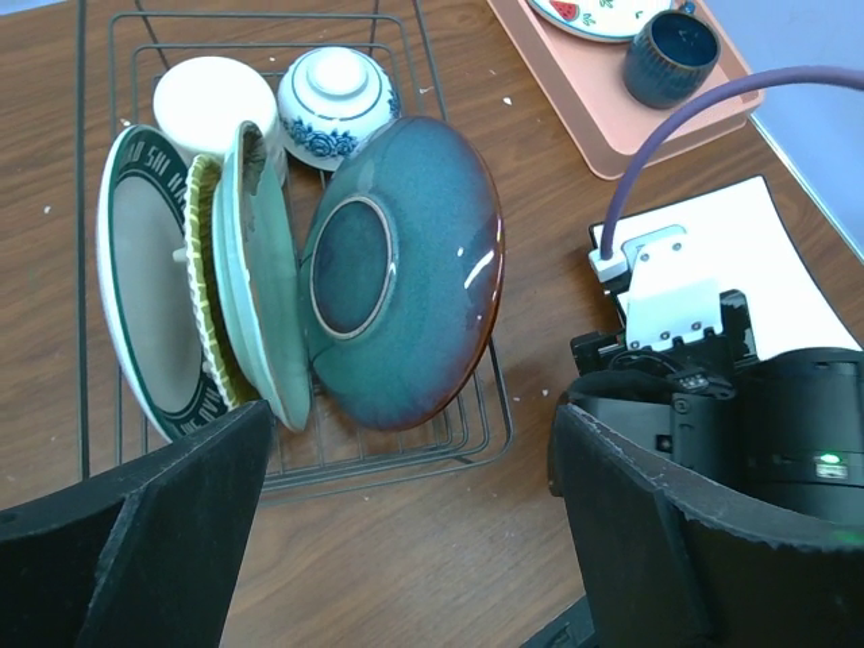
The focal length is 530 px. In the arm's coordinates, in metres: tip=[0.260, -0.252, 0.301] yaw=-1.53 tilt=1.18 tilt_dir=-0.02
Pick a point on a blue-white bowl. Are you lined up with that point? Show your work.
Blue-white bowl: pixel (338, 95)
Spot straight below the gripper: (368, 478)
Gap right in the picture ≈ -0.042 m
Gap up in the picture ≈ 0.299 m
Picture right, in the arm's axes = (cos(yaw), sin(yaw)) = (cos(-1.53), sin(-1.53)) = (0.041, -0.999)
Picture up, in the arm's axes = (-sin(yaw), cos(yaw)) = (0.999, 0.041)
Move = gap right · picture right + gap up · picture up = -0.042 · (0.041, -0.999) + 0.299 · (0.999, 0.041) = (0.297, 0.054) m
Goal = tip + move = (0.260, -0.252) + (0.297, 0.054) = (0.557, -0.198) m
Distance to move = √(0.297² + 0.054²) = 0.302 m
Lined up (within 0.02 m)? 0.302 ≥ 0.02, so no
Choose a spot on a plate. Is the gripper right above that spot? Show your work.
Plate: pixel (402, 255)
Spot straight below the gripper: (368, 478)
Gap right in the picture ≈ 0.009 m
Gap up in the picture ≈ 0.117 m
Picture right, in the arm's axes = (cos(yaw), sin(yaw)) = (cos(-1.53), sin(-1.53)) = (0.041, -0.999)
Picture up, in the arm's axes = (-sin(yaw), cos(yaw)) = (0.999, 0.041)
Move = gap right · picture right + gap up · picture up = 0.009 · (0.041, -0.999) + 0.117 · (0.999, 0.041) = (0.117, -0.004) m
Goal = tip + move = (0.260, -0.252) + (0.117, -0.004) = (0.377, -0.256) m
Distance to move = √(0.117² + (-0.004)²) = 0.117 m
Lined up (within 0.02 m)? 0.117 ≥ 0.02, so no
